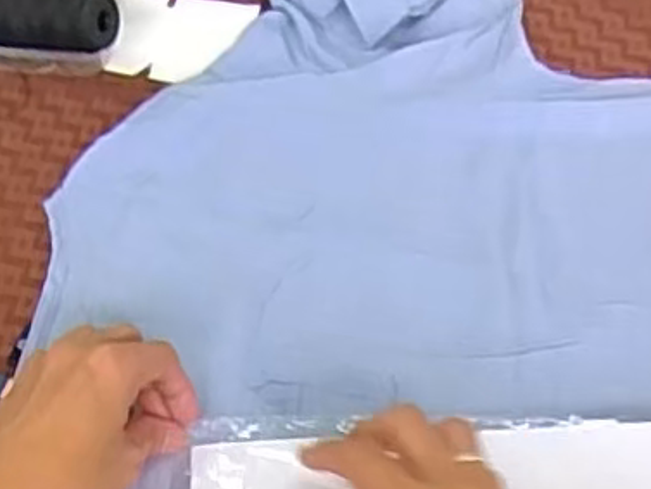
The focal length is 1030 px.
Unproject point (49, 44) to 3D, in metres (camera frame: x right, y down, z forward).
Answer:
(-0.168, -0.121, 0.626)

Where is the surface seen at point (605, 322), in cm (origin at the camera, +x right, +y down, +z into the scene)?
(14.9, 4.3, 57.3)

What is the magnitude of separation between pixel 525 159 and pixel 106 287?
25.9 cm

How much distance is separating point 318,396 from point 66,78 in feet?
0.93

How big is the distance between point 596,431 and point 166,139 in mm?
300

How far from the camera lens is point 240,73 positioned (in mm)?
666

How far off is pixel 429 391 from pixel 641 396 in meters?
0.11

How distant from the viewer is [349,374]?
543 millimetres

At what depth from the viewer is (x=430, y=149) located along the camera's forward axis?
638 millimetres

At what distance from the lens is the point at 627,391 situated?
0.55 m

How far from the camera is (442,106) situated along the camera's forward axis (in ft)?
2.15

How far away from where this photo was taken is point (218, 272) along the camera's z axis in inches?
22.80

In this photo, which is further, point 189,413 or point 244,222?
point 244,222

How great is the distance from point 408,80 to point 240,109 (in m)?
0.11

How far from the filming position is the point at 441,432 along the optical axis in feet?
1.48

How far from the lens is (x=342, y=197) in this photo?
2.019ft

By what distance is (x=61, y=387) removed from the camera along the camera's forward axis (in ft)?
1.42

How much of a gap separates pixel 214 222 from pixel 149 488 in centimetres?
17.2

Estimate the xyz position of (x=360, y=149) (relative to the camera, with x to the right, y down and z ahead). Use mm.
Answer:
(19, -56, 634)
